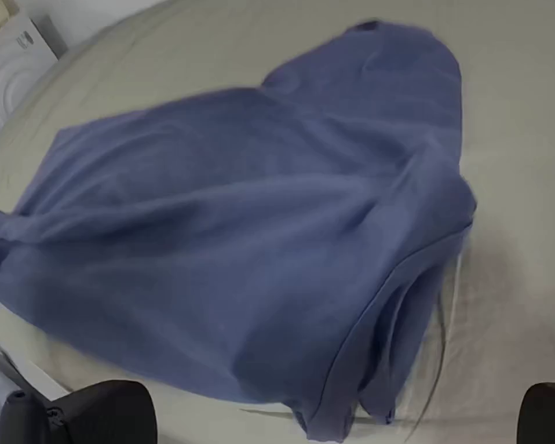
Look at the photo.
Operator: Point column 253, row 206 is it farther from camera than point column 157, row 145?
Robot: No.
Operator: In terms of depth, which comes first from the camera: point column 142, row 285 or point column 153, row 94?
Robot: Point column 142, row 285 is nearer.
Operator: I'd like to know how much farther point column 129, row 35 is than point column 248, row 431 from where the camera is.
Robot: Point column 129, row 35 is 0.620 metres farther back.
